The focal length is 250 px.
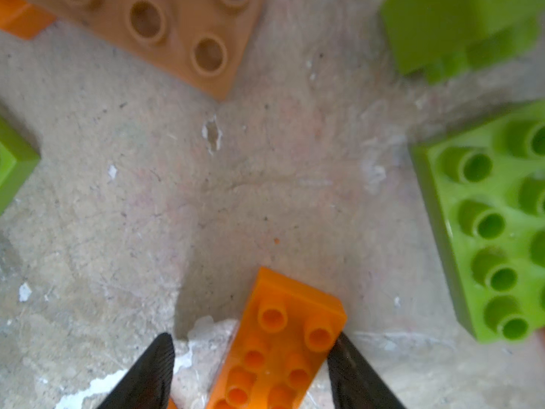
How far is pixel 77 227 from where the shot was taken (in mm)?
88

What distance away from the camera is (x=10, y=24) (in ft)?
0.214

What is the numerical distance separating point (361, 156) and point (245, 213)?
4.1 cm

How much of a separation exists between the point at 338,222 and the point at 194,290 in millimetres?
58

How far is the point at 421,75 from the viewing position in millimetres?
79

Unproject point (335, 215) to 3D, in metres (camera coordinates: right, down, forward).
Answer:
(0.021, 0.003, 0.088)

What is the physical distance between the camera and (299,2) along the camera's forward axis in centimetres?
7.3

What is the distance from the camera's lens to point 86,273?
93mm

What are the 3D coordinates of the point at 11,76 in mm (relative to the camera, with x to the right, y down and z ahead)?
(-88, -40, 76)

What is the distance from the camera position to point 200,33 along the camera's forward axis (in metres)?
0.062

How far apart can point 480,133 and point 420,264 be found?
0.138 feet

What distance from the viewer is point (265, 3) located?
0.073 meters

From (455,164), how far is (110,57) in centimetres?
10.6

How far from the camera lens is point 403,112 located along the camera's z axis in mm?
81

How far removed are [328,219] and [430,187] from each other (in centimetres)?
3.1

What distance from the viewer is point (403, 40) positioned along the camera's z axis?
2.75 inches

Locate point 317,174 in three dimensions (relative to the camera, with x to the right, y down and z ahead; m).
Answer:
(0.014, -0.009, 0.085)

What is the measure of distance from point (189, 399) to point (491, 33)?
0.143 metres
